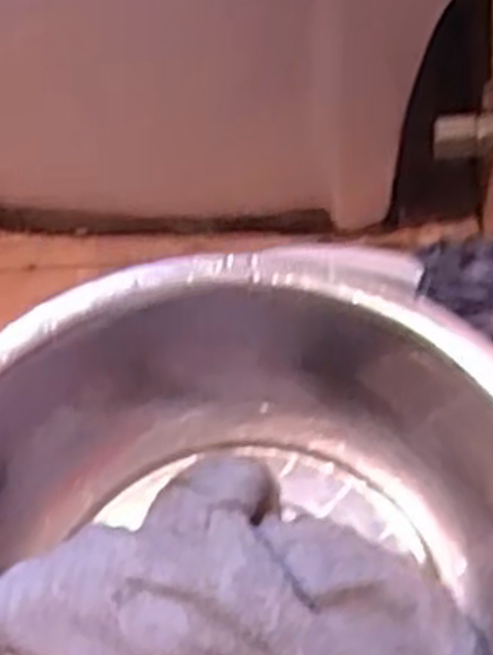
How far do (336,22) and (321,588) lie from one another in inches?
17.71

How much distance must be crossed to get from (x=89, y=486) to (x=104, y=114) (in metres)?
0.428

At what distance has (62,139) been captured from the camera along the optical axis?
2.903ft

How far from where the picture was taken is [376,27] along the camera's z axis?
29.94 inches

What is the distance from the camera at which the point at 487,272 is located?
0.505 metres

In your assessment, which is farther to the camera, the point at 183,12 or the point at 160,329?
the point at 183,12

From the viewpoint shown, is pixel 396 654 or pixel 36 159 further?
pixel 36 159

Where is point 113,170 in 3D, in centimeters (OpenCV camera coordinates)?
(-11.0, -13.0, 94.1)

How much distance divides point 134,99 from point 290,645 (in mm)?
541

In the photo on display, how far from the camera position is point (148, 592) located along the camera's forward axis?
408 mm

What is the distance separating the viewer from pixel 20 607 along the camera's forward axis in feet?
1.366

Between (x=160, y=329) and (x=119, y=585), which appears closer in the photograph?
(x=119, y=585)

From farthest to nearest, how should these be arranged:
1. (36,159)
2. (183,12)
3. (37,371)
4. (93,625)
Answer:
(36,159), (183,12), (37,371), (93,625)

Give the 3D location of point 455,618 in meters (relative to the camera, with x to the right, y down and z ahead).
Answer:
(0.081, 0.113, 0.423)

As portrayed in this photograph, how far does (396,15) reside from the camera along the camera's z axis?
74.8 cm

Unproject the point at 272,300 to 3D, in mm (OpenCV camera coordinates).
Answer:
(11, -11, 470)

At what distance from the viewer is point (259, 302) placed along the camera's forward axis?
1.553 feet

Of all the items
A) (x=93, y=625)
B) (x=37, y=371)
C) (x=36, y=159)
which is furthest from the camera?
(x=36, y=159)

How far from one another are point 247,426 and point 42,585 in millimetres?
127

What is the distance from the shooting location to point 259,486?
47.9 cm

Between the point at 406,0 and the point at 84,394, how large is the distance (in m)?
0.384

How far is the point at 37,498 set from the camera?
19.57 inches

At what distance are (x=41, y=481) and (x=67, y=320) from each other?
79 millimetres
